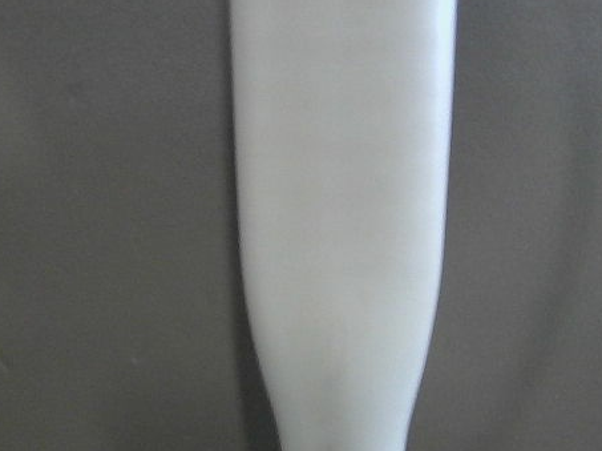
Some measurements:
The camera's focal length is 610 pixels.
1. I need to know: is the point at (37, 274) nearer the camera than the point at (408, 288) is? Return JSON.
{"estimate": false}
